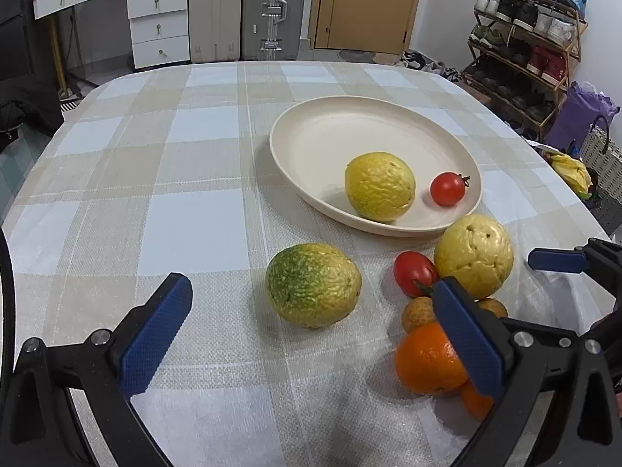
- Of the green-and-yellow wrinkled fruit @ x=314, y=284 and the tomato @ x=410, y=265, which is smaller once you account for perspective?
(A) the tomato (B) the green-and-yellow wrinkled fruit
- A
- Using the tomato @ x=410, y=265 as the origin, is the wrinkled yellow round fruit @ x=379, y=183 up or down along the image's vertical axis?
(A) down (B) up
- B
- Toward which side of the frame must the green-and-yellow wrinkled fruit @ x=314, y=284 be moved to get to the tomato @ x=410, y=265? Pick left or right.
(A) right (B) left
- A
